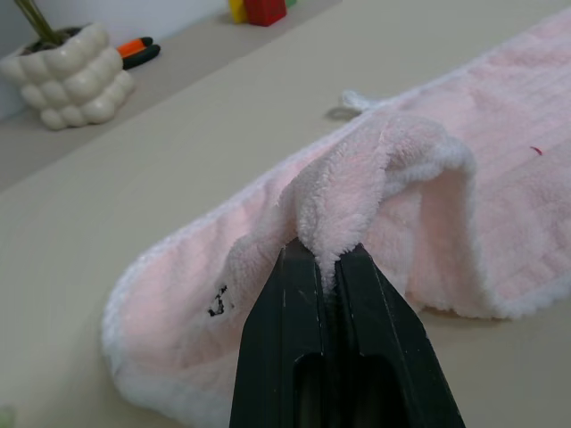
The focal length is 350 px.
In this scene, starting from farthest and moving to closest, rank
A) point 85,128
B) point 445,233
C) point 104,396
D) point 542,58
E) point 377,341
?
point 85,128
point 542,58
point 104,396
point 445,233
point 377,341

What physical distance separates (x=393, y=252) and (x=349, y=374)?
56 millimetres

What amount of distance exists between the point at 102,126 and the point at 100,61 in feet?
0.220

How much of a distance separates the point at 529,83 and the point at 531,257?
0.147 m

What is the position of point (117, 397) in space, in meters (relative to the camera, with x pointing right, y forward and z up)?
(-0.079, 0.165, -0.086)

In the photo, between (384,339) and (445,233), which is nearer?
(384,339)

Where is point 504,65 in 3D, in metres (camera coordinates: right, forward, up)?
(0.166, 0.263, 0.113)

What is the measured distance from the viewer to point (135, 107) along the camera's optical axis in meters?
0.387

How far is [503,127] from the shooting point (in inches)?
8.55

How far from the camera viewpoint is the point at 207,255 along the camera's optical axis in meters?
0.211

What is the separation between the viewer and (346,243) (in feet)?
0.257

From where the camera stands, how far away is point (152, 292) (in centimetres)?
20.2

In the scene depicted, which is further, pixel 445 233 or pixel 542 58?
pixel 542 58

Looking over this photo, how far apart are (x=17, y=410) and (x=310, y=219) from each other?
0.190 meters

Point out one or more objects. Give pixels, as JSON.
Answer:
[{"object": "towel", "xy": [219, 302]}]

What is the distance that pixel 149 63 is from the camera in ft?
1.545

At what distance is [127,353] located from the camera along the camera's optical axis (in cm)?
17.7

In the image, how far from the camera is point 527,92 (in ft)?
0.767
